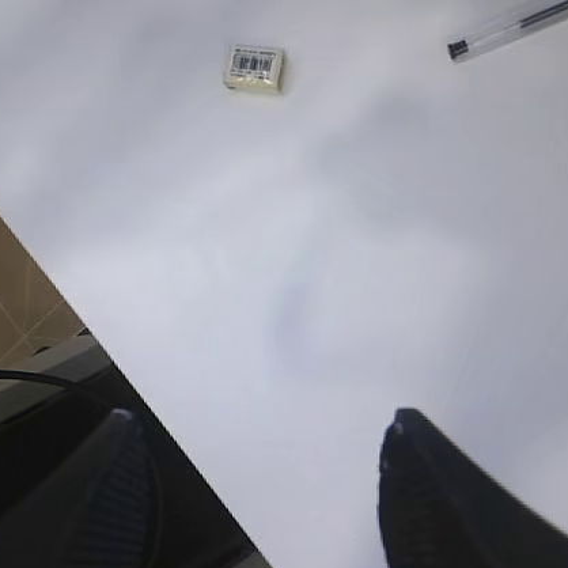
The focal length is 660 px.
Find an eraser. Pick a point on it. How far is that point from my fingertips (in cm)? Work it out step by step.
Where the fingertips would meet: pixel (258, 430), depth ≈ 12.1 cm
Eraser: pixel (256, 65), depth ≈ 37.7 cm
Forward = object depth - fingertip depth = 37.7 - 12.1 = 25.6 cm
Right of the fingertips ≈ -0.4 cm
Down from the fingertips ≈ -15.2 cm
Total distance = √(forward² + right² + down²) = √(25.6² + (-0.4)² + (-15.2)²) = 29.8 cm
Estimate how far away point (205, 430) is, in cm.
37.9
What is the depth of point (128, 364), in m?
0.394
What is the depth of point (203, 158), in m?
0.392
